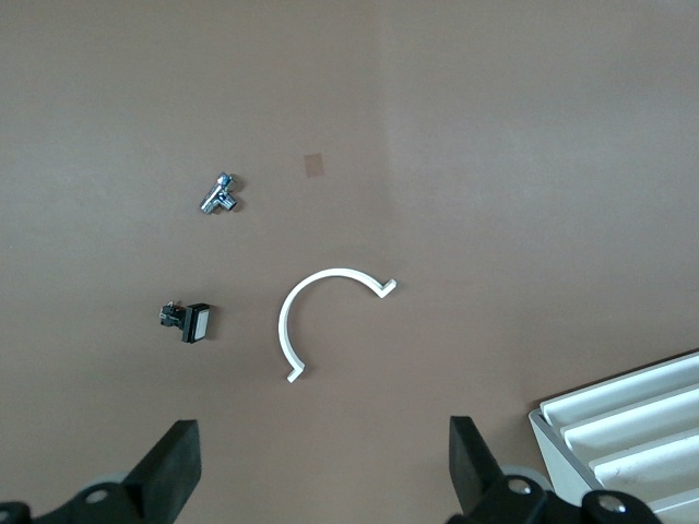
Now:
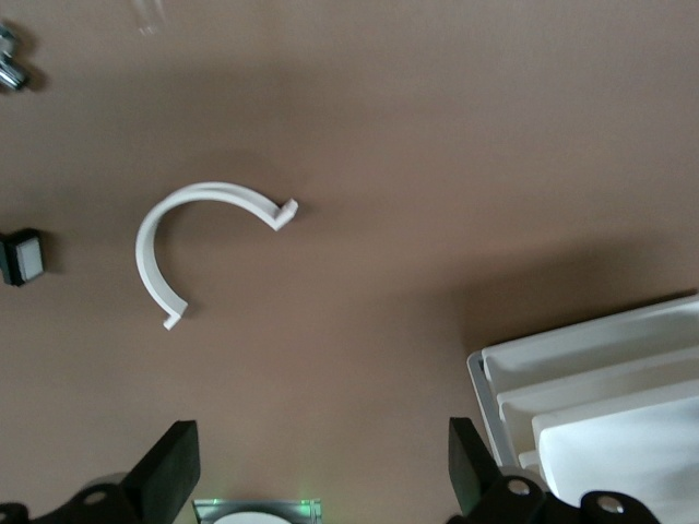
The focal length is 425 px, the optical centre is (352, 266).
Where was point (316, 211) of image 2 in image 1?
[408, 287]
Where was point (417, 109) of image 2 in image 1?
[475, 218]
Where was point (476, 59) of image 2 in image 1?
[509, 187]
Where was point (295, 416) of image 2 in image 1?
[382, 480]
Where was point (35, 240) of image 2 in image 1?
[207, 311]
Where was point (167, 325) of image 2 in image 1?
[290, 379]
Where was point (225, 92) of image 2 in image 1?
[353, 209]
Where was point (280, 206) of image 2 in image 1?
[383, 284]
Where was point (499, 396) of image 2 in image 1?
[564, 430]
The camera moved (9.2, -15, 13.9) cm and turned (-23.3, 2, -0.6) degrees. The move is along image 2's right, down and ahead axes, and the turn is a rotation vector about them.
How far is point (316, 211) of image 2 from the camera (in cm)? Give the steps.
Match in image 1: (408, 287)
Lens distortion: small
Without the rotation = (408, 287) rotated by (23.3, -2, 0.6) degrees = (397, 108)
Disparity in y = 108 - 211 = -103 px
Pixels from centre = 108 - 266 = -158 px
Depth = (focal length * move down - pixels from centre * move ahead) / disparity = (425 * (-15) - (-158) * 13.9) / (-103) = (-6375 - (-2196.2)) / (-103) = -4178.8 / (-103) = 40.6 cm
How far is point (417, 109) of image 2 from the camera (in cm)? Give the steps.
Match in image 1: (475, 218)
Lens distortion: small
Without the rotation = (475, 218) rotated by (23.3, -2, 0.6) degrees = (477, 26)
Disparity in y = 26 - 109 = -83 px
Pixels from centre = 26 - 266 = -240 px
Depth = (focal length * move down - pixels from centre * move ahead) / disparity = (425 * (-15) - (-240) * 13.9) / (-83) = (-6375 - (-3336)) / (-83) = -3039 / (-83) = 36.6 cm
